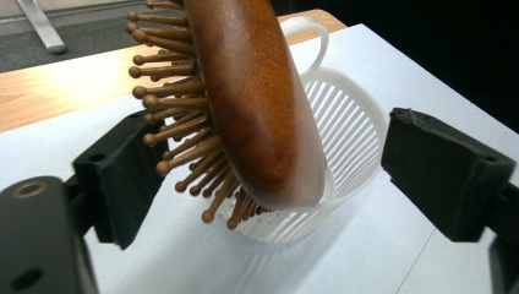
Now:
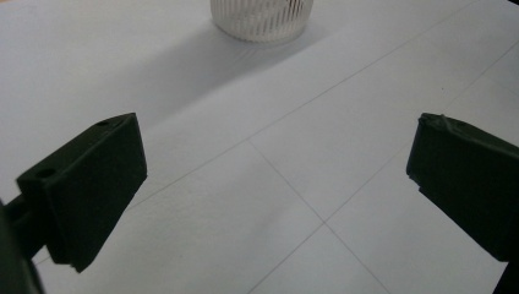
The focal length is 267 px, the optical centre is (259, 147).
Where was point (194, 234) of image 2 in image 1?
out of view
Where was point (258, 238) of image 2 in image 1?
out of view
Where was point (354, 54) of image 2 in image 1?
[391, 246]
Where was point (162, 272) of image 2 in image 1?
out of view
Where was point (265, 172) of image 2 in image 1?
out of view
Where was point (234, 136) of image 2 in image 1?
out of view
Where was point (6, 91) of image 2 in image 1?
out of view
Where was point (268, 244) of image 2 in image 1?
out of view
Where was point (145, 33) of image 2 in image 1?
hidden
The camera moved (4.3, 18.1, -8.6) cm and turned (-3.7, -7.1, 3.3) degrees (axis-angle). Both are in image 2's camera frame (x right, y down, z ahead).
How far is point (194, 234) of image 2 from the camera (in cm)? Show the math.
Same point in image 1: out of view, so can't triangulate
Estimated depth ≈ 18.2 cm
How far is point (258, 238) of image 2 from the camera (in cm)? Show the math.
Same point in image 1: out of view, so can't triangulate
Estimated depth ≈ 18.6 cm
